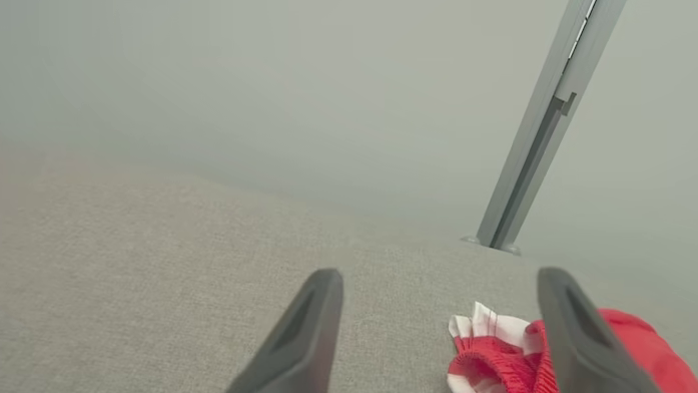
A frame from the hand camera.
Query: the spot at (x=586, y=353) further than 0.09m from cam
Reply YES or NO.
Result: NO
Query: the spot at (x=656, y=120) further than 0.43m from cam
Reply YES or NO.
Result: YES
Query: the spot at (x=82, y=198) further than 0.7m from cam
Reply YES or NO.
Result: NO
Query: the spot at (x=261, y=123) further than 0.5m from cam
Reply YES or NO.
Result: YES
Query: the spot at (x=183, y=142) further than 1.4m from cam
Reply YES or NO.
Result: NO
